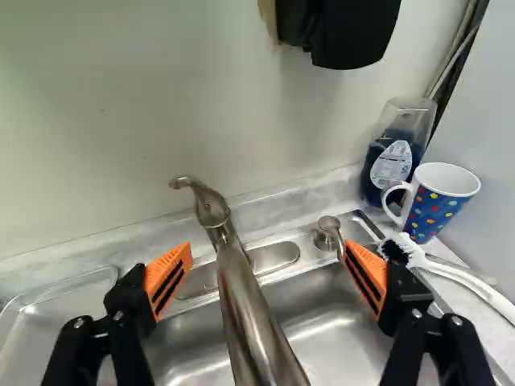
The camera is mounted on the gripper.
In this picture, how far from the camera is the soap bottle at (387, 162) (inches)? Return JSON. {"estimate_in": 14}
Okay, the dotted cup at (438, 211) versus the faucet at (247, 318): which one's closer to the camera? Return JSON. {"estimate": "faucet"}
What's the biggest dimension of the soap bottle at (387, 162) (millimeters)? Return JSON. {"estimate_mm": 216}
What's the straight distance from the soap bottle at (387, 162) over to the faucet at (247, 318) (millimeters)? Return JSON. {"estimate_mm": 360}
